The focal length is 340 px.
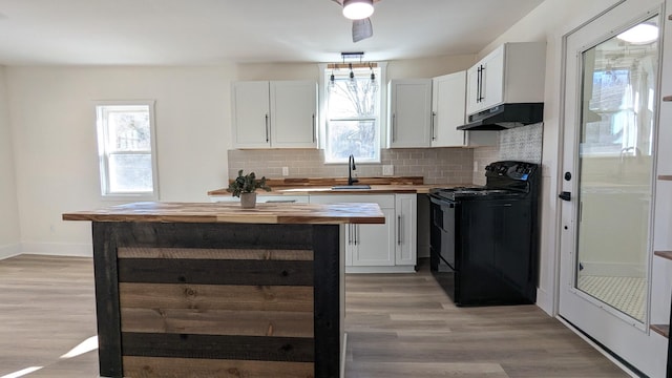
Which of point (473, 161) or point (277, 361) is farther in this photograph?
point (473, 161)

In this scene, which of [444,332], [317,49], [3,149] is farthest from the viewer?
[3,149]

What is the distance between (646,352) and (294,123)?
3.48 meters

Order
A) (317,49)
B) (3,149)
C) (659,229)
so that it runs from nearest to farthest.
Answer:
(659,229), (317,49), (3,149)

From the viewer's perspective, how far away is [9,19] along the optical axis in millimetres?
2916

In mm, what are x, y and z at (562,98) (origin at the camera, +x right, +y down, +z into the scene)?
(1675, -672, 2484)

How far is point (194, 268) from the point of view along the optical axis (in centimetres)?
183

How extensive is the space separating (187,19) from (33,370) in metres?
2.79

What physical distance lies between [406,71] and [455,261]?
2.46m

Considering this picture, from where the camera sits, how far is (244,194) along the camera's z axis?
78.3 inches

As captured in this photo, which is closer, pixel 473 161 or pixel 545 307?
pixel 545 307

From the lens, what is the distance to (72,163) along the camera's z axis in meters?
4.49

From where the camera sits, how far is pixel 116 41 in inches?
136

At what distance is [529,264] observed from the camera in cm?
283

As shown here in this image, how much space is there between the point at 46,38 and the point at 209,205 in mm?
2914

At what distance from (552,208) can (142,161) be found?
4.68m

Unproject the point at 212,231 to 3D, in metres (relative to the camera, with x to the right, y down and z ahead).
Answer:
(-0.66, 0.23, 1.79)

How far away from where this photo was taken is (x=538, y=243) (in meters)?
2.82

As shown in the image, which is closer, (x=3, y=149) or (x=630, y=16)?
(x=630, y=16)

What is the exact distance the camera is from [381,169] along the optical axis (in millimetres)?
4262

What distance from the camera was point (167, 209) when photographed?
1.95 metres

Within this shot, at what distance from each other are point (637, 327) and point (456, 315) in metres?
1.12

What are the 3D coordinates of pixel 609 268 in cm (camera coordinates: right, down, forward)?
(175, 51, 215)
